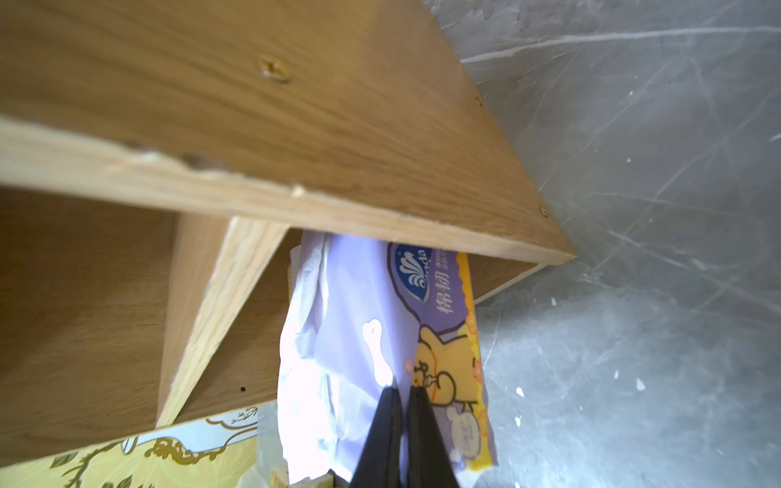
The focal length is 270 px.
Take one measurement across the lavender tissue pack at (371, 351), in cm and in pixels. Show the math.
Actual span ≈ 8.8 cm
Opposite edges: (281, 358), (477, 345)
Span in the image = √((477 - 281)² + (358 - 345)²) = 196 px
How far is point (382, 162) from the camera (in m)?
0.077
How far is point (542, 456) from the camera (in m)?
0.166
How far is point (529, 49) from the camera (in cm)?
20.1
